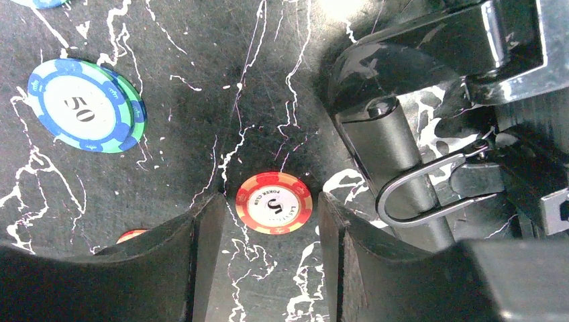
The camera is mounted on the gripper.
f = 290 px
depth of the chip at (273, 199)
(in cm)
About 14.7 cm from the camera.
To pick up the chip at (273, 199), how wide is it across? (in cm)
About 3.9 cm, judging by the image.
